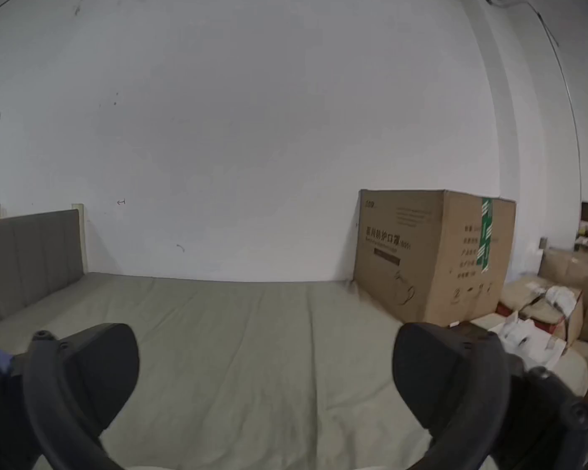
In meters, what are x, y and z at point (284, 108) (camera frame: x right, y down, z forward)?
(-0.033, -0.624, 1.066)

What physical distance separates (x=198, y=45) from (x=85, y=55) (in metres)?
0.758

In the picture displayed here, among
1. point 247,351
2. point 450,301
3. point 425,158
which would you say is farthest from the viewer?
point 425,158

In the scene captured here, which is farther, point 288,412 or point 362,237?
point 362,237

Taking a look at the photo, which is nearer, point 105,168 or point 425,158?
point 105,168

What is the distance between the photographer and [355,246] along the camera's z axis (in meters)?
1.283

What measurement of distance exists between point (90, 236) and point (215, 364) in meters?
1.029

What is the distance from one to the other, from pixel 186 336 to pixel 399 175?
1.291 meters

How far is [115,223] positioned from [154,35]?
1.078 metres

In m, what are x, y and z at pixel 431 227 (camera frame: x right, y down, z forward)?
(0.462, -0.018, 0.721)

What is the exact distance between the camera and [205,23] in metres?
0.882

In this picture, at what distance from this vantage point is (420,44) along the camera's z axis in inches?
44.00

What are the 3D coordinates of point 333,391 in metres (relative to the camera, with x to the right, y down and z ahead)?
(0.101, 0.366, 0.480)

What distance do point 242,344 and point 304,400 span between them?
0.874ft

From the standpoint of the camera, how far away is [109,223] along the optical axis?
974 millimetres

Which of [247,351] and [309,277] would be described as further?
[309,277]

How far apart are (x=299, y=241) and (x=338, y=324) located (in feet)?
1.671

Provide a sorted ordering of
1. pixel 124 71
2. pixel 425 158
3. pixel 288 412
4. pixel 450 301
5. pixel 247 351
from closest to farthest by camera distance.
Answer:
pixel 288 412 < pixel 247 351 < pixel 450 301 < pixel 124 71 < pixel 425 158

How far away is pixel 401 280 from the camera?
869 millimetres

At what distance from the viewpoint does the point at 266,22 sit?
94.9 centimetres

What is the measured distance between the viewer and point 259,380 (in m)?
0.502

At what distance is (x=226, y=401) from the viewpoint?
16.48 inches

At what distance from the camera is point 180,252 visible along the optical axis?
1.085 metres
